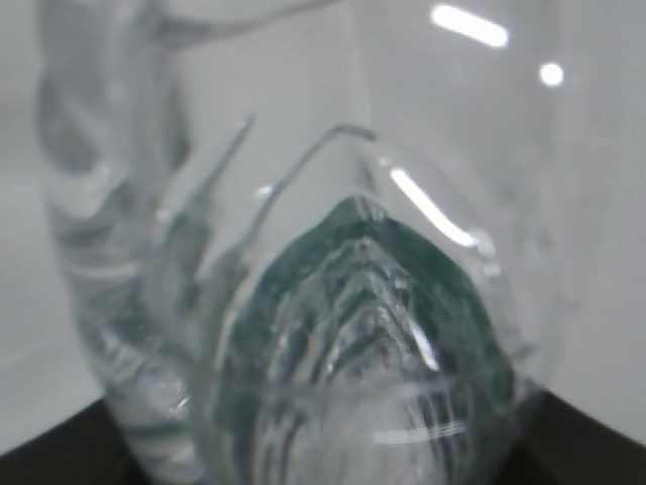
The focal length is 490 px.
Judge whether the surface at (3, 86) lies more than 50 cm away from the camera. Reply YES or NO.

NO

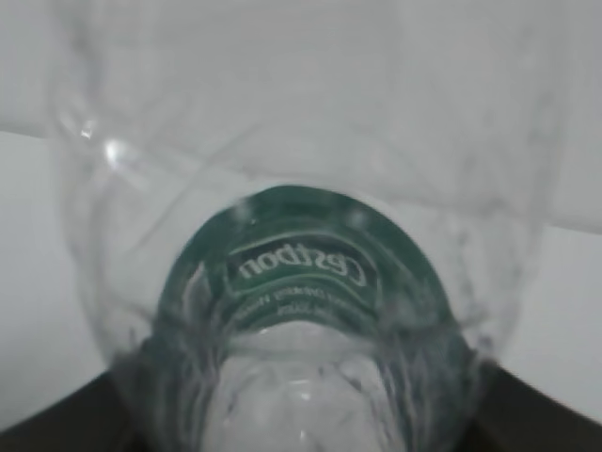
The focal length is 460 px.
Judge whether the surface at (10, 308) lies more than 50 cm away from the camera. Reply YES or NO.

NO

